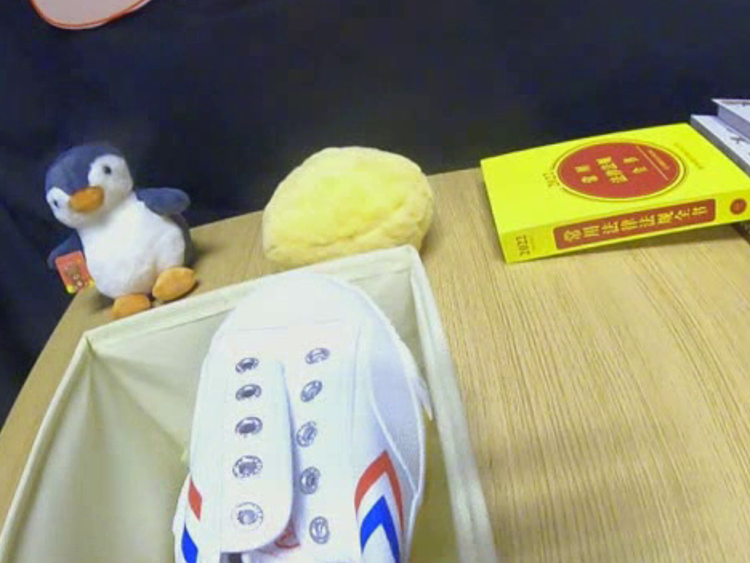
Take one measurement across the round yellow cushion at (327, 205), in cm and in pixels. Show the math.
True size ≈ 15.9 cm
Edge pixels: (263, 214), (432, 191)
Apparent size = √((432 - 263)² + (214 - 191)²) = 171 px
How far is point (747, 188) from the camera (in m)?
0.38
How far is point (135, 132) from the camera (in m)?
0.70
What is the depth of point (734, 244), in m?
0.43
